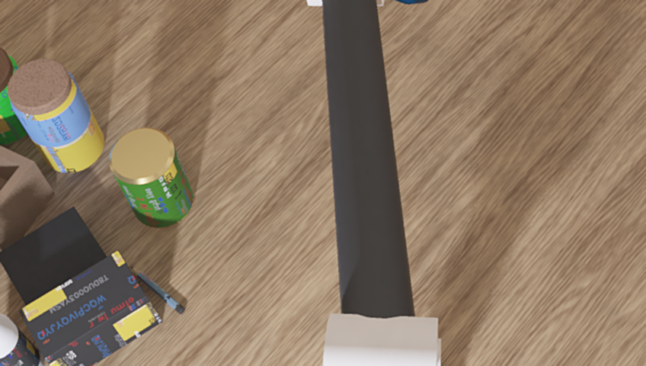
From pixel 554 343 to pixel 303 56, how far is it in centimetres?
48.6

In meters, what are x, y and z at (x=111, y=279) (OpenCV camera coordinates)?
(-0.227, 0.103, 1.086)

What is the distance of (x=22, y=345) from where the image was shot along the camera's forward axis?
106.1cm

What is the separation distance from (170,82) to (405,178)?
0.337 meters

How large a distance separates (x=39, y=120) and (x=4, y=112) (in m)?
0.106

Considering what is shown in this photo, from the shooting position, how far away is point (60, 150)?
1198 millimetres

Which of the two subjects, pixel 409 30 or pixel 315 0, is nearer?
pixel 315 0

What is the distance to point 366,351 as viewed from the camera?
607 millimetres

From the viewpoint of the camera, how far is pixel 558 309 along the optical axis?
1.094 meters

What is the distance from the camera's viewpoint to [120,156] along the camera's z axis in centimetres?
111.9

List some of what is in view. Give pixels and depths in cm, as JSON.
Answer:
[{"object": "can", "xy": [151, 177], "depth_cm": 110.3}, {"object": "box", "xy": [91, 315], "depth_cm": 106.6}]

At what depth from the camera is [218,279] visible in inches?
45.40

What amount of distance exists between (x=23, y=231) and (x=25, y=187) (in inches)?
2.42

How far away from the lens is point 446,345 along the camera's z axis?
1086mm

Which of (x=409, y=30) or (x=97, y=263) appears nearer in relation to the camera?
(x=97, y=263)

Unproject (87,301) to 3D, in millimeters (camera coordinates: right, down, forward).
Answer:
(-250, 126, 1075)

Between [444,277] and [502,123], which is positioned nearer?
[444,277]

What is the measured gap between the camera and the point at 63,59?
134.0 centimetres
